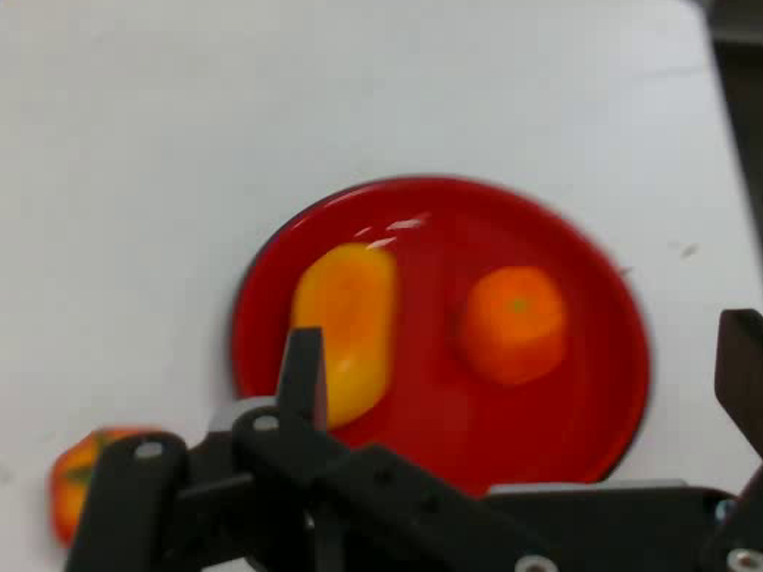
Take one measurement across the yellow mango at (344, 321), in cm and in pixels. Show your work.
True span ≈ 10.9 cm
Opposite edges: (344, 244), (344, 424)
Span in the image = 424 - 244 = 180 px
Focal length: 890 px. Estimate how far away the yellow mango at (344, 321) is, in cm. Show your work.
Depth = focal length · true span / span in the image = 890 · 10.9 / 180 = 53.9 cm
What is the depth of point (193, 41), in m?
0.732
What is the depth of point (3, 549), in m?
0.470
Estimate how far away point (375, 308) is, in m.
0.506
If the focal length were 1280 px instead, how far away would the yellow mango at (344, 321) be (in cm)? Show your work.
Depth = focal length · true span / span in the image = 1280 · 10.9 / 180 = 77.5 cm
